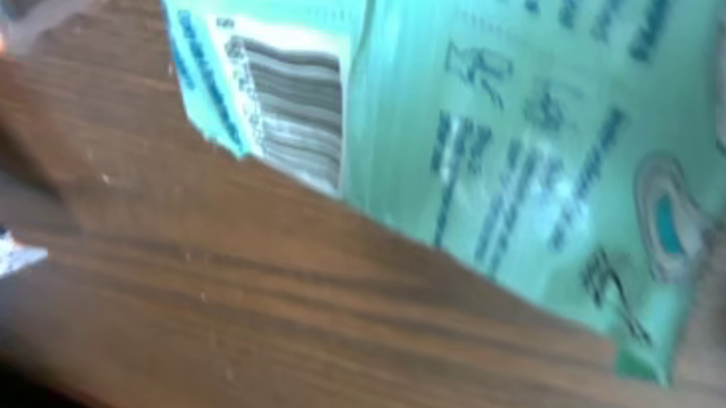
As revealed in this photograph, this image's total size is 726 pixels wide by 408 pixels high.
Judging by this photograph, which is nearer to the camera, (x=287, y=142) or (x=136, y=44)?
(x=287, y=142)

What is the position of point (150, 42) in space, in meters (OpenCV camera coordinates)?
(-0.037, -0.029, 0.122)

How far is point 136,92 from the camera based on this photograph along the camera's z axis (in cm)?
13.5

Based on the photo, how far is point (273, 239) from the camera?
145 mm

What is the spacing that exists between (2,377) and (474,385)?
37.3 cm

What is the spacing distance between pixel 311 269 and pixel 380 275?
20 mm

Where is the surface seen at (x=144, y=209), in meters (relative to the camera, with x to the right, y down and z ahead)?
(-0.053, 0.002, 0.169)

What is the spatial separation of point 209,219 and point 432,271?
0.194 feet

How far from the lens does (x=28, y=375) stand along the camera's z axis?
40.0cm

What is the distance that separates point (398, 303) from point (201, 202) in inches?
1.99

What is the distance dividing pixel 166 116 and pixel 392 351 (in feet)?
0.231

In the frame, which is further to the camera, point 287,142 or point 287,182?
point 287,182

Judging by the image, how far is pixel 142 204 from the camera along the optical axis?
0.550ft

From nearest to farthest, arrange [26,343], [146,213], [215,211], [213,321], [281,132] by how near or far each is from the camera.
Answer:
[281,132], [215,211], [146,213], [213,321], [26,343]

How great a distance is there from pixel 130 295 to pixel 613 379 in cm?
15.9

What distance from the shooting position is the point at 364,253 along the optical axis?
0.424 ft

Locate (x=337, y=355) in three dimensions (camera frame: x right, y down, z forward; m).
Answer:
(-0.006, 0.039, 0.167)

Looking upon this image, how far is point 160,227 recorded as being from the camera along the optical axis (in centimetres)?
17.1

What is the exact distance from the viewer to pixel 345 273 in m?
0.138

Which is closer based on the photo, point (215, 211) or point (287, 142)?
point (287, 142)

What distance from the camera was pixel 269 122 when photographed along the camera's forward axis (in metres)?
0.087

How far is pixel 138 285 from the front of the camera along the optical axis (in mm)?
207

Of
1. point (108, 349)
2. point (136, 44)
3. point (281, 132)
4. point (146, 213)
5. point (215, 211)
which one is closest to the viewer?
point (281, 132)
